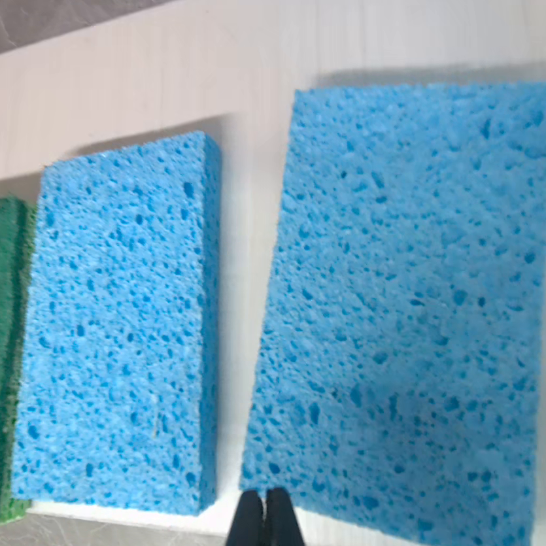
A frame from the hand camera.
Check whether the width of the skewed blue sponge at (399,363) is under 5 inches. yes
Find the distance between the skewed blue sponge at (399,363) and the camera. 12.9 centimetres
